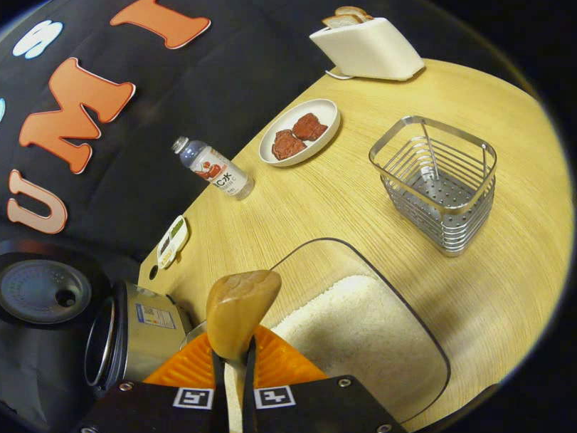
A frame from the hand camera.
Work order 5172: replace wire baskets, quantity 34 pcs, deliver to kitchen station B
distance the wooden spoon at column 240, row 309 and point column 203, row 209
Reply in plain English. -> As the crow flies, the wooden spoon at column 240, row 309 to point column 203, row 209 is 23in.
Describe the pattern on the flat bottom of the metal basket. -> small round holes
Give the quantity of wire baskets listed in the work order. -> 34 pcs
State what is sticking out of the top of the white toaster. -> slices of bread
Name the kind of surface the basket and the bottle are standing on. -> a light wood-grain tabletop
